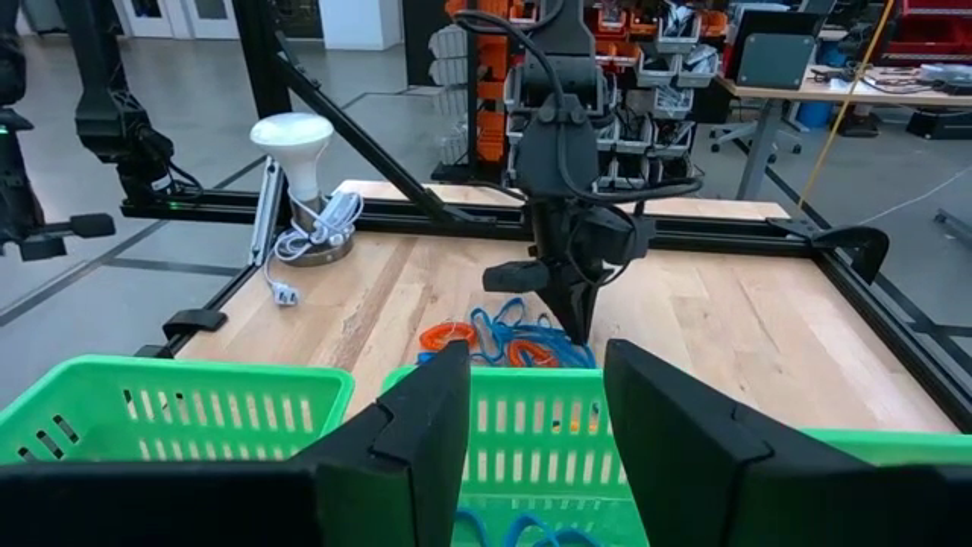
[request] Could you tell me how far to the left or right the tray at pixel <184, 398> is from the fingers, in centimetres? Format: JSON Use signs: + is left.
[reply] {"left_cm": 12.7}
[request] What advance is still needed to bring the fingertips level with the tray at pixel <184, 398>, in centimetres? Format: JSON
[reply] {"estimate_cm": 6.2}
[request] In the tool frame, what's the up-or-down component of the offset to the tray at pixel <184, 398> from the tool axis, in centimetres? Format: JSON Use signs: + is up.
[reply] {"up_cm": -5.4}
